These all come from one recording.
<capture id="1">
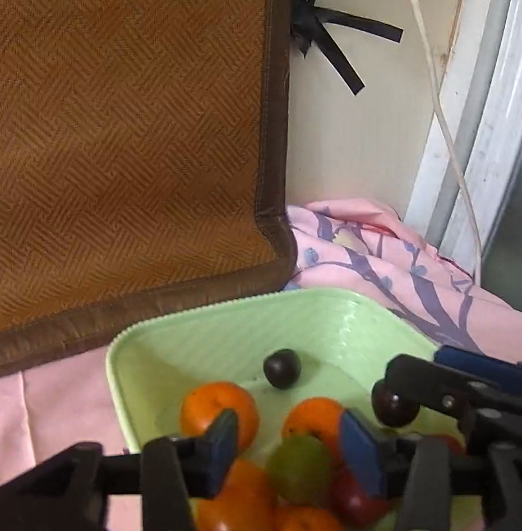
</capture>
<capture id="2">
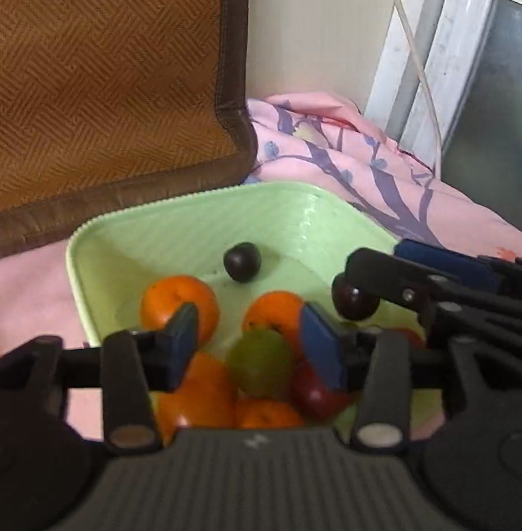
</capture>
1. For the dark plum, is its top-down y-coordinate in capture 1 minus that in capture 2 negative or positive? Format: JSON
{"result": "positive"}
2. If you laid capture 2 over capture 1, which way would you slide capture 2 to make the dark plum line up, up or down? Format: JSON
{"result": "down"}
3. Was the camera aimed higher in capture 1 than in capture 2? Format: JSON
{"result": "yes"}
